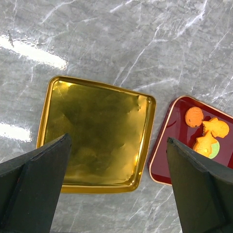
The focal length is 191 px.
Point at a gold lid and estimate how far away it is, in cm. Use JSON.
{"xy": [91, 140], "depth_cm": 30.9}
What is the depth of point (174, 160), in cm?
12.4
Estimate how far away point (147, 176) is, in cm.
36.0
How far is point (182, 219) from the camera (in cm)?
10.7
